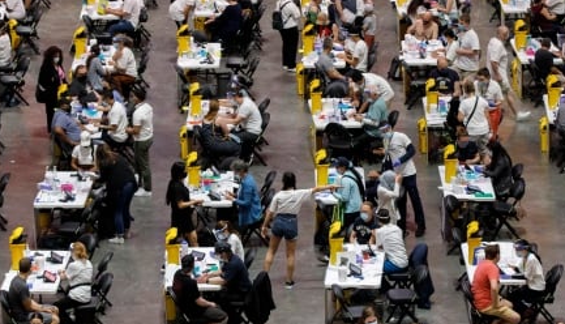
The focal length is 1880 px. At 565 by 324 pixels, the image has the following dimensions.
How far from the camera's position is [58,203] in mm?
25493

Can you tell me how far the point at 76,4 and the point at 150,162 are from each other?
7.26 meters

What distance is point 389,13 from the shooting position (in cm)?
3425

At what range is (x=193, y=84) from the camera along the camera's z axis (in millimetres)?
28397

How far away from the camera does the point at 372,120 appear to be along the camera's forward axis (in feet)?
90.9

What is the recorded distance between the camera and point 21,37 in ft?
106

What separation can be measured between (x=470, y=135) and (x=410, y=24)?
5201 mm

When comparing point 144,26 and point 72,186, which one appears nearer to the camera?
point 72,186

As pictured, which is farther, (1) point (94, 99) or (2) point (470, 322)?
(1) point (94, 99)

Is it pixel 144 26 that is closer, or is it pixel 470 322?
pixel 470 322

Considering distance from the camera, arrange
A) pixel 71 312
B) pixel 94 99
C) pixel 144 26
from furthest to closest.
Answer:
1. pixel 144 26
2. pixel 94 99
3. pixel 71 312

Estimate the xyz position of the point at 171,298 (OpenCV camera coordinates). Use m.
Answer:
(-1.38, 1.69, 23.38)

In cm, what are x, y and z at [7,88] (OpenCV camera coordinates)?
(-445, -119, 3048)

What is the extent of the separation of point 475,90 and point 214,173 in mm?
4142

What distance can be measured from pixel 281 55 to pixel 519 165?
7.40 metres

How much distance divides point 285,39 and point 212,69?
1.46 m

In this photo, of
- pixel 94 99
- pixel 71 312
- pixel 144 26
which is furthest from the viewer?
pixel 144 26

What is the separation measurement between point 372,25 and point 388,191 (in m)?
6.70

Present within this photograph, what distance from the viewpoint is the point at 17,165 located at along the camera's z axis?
28481 millimetres

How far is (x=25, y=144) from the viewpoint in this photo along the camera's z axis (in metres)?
29.2

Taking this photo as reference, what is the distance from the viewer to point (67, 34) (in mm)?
33485

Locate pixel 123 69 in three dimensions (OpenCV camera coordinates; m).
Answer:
(-2.48, -1.44, 29.40)

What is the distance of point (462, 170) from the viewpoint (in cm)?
2615
